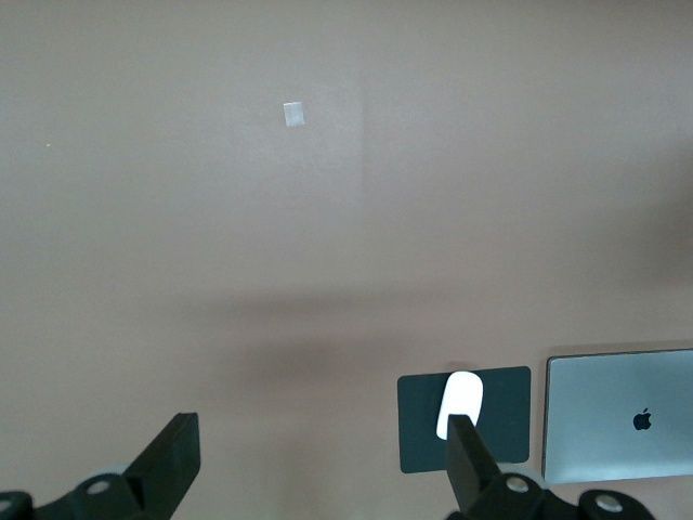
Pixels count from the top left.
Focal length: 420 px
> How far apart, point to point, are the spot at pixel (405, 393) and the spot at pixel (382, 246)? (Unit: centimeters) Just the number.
23
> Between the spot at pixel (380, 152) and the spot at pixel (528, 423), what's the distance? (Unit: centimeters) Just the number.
48
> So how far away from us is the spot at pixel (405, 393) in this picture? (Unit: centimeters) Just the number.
64
